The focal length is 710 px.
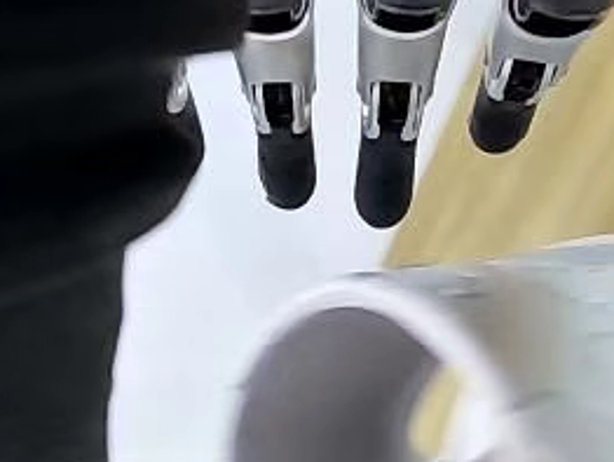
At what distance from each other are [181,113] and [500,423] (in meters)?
0.058

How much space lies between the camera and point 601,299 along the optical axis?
12.1 centimetres

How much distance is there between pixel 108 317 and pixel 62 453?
1.1 cm

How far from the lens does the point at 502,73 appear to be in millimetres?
137

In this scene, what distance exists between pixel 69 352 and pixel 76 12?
0.026 m

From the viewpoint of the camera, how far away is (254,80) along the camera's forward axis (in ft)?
0.476

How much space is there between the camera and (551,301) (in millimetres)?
118

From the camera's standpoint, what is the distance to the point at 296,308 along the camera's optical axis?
13.2 cm

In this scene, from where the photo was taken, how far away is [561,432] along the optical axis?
0.091 metres

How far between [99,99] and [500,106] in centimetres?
11.3

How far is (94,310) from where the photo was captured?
56mm

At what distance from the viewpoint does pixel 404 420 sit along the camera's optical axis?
7.44 inches

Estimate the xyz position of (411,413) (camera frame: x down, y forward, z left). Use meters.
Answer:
(0.049, 0.189, -0.028)

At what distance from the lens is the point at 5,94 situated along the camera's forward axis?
4.6 centimetres

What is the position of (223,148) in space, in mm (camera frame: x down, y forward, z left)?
(-36, 310, 36)

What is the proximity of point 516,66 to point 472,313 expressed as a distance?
53 mm

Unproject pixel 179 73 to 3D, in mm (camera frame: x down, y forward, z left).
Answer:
(-14, 63, 11)
